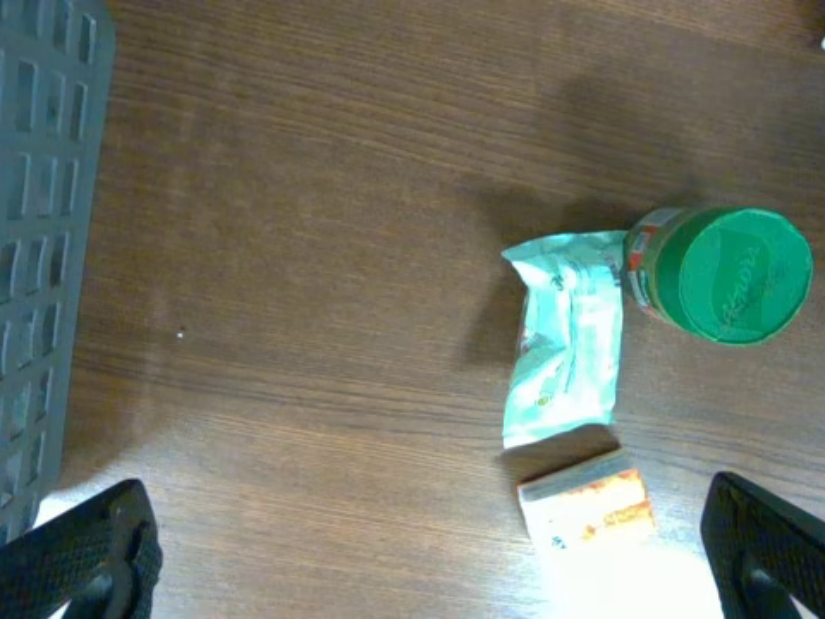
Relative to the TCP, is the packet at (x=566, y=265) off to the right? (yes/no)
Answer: yes
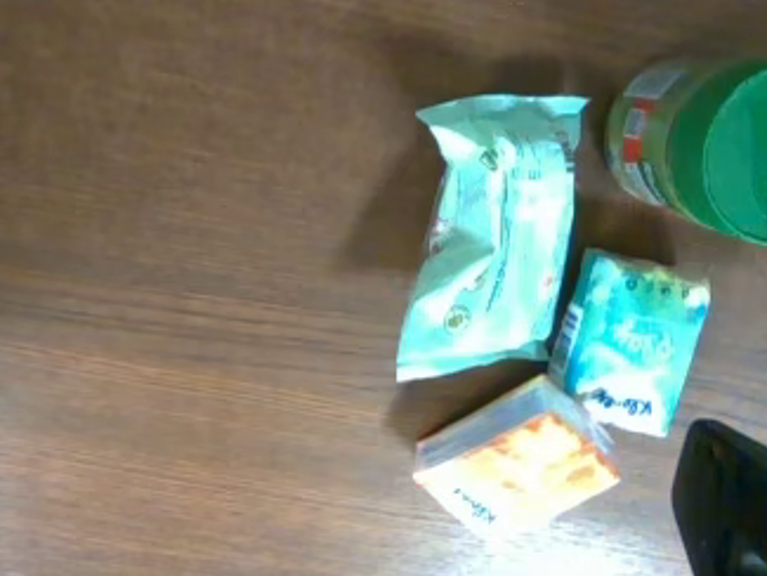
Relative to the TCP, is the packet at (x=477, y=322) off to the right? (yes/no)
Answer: yes
